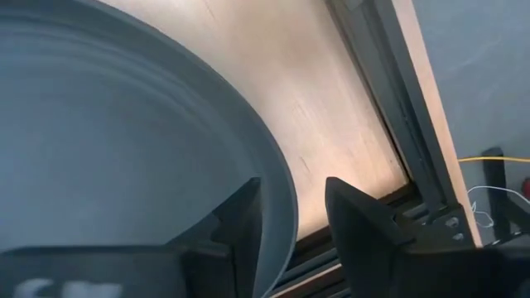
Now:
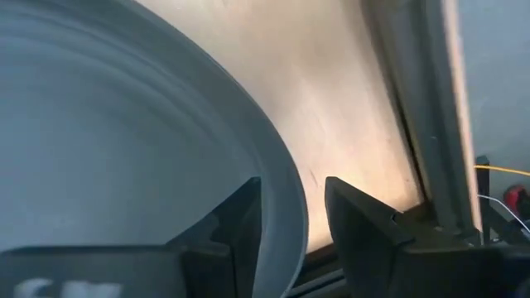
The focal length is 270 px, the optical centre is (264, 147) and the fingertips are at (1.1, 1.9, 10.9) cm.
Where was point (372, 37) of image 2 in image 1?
[340, 32]
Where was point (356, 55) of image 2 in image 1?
[329, 48]
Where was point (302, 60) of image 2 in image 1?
[282, 56]
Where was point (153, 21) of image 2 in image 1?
[148, 30]
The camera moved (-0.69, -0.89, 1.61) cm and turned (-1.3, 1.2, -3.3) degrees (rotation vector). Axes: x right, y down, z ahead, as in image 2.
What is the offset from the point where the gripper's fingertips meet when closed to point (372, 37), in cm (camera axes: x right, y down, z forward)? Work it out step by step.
Same point in image 1: (340, 32)
Lens distortion: small
With the camera's turn undone = (340, 32) rotated by (1.3, -1.2, 3.3) degrees = (341, 30)
Parallax in x = 341 - 372 = -31 px
Pixels from centre = 341 - 264 = 77 px
Depth = (focal length * move right - pixels from centre * move ahead) / parallax = (270 * (-0.69) - 77 * 1.61) / (-31) = (-186.3 - 123.97) / (-31) = -310.27 / (-31) = 10.0 cm
Right of the camera = (x - centre x) * depth / focal length = (372 - 264) * 10.0 / 270 = 4.0 cm
Down from the camera = (y - centre y) * depth / focal length = (37 - 147) * 10.0 / 270 = -4.1 cm
From the fingertips = (right, down, depth) - fingertips = (4.0, -4.1, 10.0) - (1.1, 1.9, 10.9) = (2.9, -6.0, -0.9) cm
Between the fingers? no
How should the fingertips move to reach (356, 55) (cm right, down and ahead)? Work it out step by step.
Same point in image 1: (329, 48)
Lens distortion: small
With the camera's turn undone = (329, 48) rotated by (1.3, -1.2, 3.3) degrees = (329, 45)
Parallax in x = 329 - 356 = -27 px
Pixels from centre = 329 - 264 = 65 px
Depth = (focal length * move right - pixels from centre * move ahead) / parallax = (270 * (-0.69) - 65 * 1.61) / (-27) = (-186.3 - 104.65) / (-27) = -290.95 / (-27) = 10.8 cm
Right of the camera = (x - centre x) * depth / focal length = (356 - 264) * 10.8 / 270 = 3.7 cm
Down from the camera = (y - centre y) * depth / focal length = (55 - 147) * 10.8 / 270 = -3.7 cm
From the fingertips = (right, down, depth) - fingertips = (3.7, -3.7, 10.8) - (1.1, 1.9, 10.9) = (2.6, -5.6, -0.1) cm
Between the fingers? no
